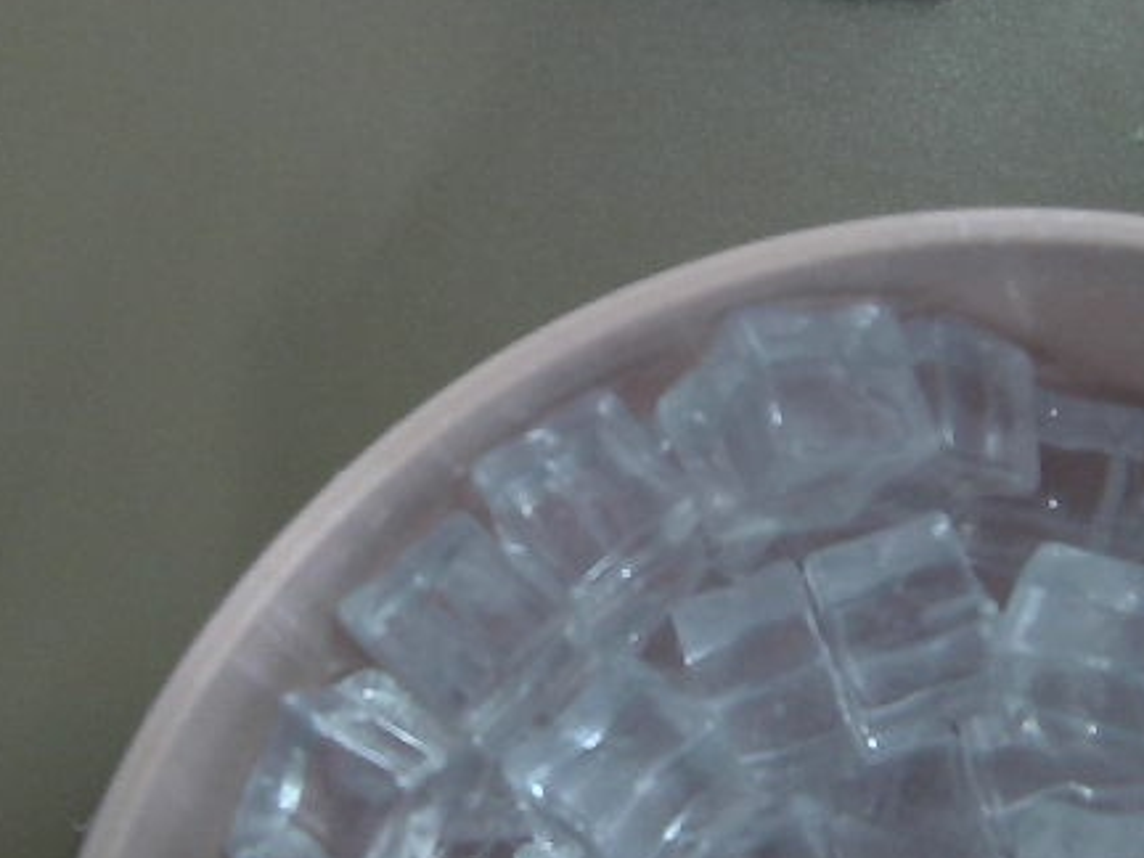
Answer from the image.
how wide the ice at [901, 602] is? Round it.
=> 2cm.
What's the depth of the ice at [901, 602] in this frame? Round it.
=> 17cm.
